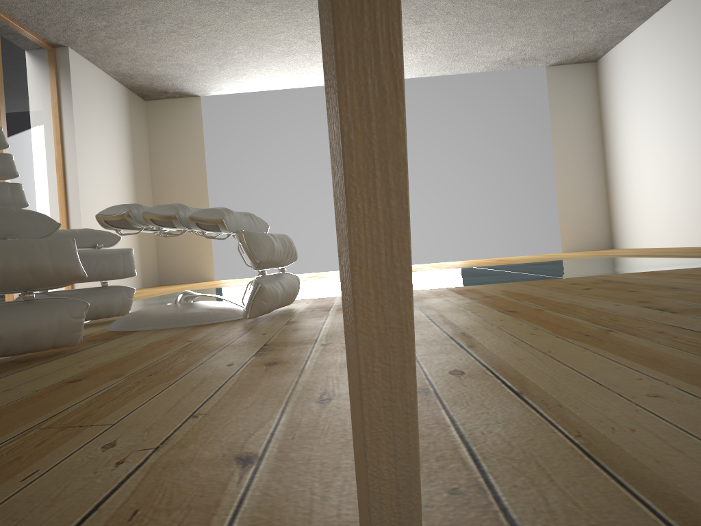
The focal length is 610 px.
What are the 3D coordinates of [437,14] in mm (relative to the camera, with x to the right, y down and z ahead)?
(844, -2231, 5870)

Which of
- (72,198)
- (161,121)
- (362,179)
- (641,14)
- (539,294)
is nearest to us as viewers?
(362,179)

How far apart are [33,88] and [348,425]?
5.83 m

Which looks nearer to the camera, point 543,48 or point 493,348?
point 493,348

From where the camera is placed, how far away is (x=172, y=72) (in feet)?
22.9

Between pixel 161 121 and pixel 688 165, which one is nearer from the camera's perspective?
pixel 688 165

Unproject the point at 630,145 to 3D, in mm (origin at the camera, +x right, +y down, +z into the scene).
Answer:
(3296, -1166, 7134)

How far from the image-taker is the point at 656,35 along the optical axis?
20.8ft

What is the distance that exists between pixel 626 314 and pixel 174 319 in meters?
1.39

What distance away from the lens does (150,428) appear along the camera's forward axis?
75 cm

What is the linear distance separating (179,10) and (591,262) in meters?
4.01

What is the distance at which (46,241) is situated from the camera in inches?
60.8

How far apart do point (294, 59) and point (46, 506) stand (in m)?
6.78

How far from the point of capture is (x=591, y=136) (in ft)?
26.0

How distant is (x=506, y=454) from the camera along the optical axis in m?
0.55

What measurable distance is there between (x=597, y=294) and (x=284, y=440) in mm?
1605

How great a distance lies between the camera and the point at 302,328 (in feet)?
5.56

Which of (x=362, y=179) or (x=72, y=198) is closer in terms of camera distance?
(x=362, y=179)

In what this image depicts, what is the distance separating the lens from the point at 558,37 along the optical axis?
6.84 metres

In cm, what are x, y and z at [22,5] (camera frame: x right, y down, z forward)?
(-269, -196, 498)

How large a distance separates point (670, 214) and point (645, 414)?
21.3ft

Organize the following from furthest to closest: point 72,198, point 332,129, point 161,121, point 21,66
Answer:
point 161,121
point 72,198
point 21,66
point 332,129

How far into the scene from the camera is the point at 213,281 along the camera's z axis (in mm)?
7951
